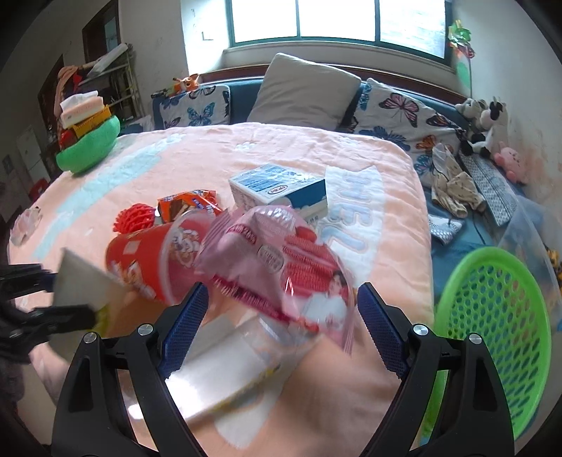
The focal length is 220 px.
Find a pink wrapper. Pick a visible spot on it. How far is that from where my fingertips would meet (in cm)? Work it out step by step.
Where the fingertips would meet: pixel (284, 286), depth ~ 12.9 cm
Pink wrapper: pixel (264, 257), depth ~ 12.9 cm
Forward = object depth - fingertip depth = 12.9 - 12.9 = 0.0 cm
Right of the fingertips ~ -1.2 cm
Down from the fingertips ~ -1.8 cm
Total distance = sqrt(forward**2 + right**2 + down**2) = sqrt(0.0**2 + (-1.2)**2 + (-1.8)**2) = 2.2 cm
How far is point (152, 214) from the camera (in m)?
0.22
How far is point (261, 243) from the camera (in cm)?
12.8
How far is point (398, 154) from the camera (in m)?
0.38
